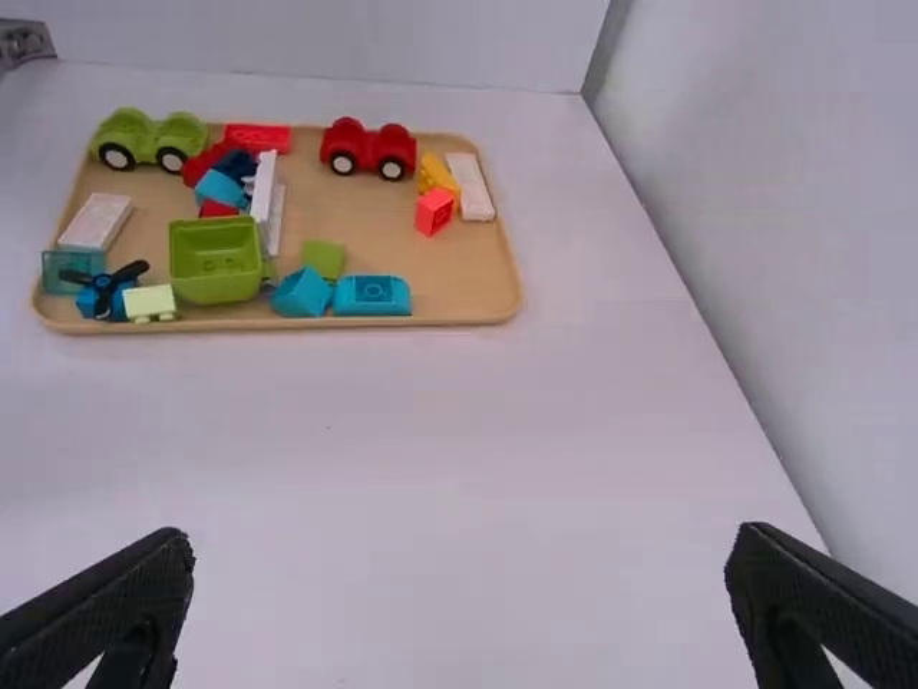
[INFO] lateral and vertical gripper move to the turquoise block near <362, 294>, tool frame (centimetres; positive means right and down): (-8, 8)
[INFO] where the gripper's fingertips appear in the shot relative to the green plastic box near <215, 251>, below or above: below
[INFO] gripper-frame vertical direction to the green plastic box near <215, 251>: down
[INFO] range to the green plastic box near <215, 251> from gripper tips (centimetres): 42
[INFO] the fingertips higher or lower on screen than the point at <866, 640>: higher
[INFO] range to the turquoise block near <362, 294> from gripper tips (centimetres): 37
